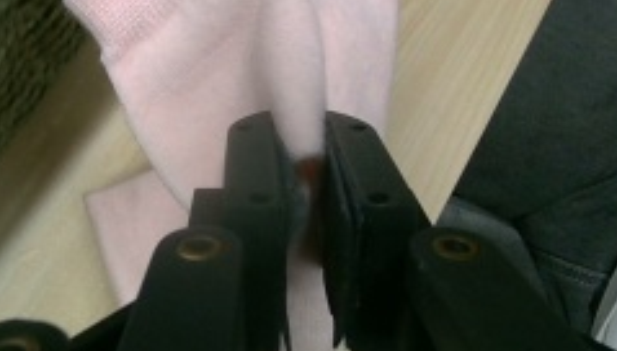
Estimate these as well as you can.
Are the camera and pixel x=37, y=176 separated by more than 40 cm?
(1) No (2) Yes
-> (1)
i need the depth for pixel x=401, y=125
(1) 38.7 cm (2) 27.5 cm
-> (2)
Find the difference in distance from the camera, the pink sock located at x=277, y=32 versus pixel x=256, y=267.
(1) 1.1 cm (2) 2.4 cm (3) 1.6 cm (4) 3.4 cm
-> (4)
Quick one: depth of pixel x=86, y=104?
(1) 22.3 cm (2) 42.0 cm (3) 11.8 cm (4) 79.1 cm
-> (1)
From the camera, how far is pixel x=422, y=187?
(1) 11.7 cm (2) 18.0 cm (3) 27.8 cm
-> (3)
